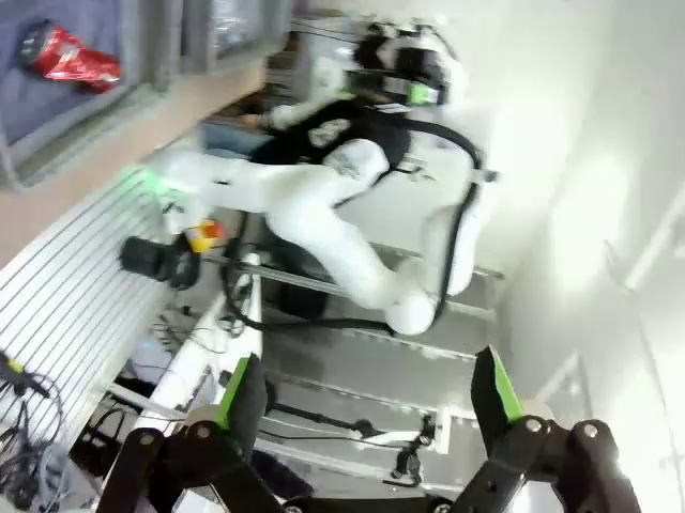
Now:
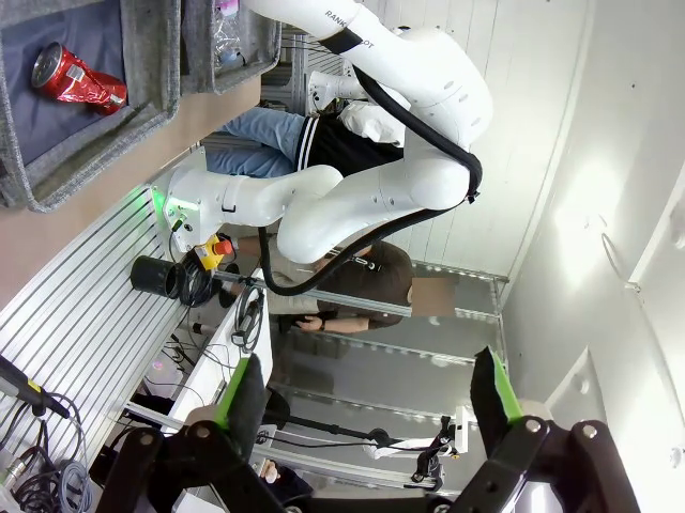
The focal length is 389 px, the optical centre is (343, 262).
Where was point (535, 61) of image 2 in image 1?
[544, 60]
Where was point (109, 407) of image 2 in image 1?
[92, 388]
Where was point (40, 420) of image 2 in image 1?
[21, 400]
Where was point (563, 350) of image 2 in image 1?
[554, 351]
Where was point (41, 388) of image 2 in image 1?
[23, 368]
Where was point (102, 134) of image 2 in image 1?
[93, 112]
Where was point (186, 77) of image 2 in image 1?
[186, 57]
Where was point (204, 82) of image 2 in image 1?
[205, 63]
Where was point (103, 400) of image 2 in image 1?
[86, 381]
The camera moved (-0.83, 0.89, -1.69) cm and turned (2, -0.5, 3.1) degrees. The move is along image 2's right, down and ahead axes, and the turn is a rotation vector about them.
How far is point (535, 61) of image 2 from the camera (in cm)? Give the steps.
In image 1: (544, 60)
Lens distortion: too large to triangulate
Depth by eye ≈ 274.5 cm
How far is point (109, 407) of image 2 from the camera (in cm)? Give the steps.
In image 1: (92, 388)
Lens distortion: too large to triangulate
Depth by eye ≈ 71.4 cm
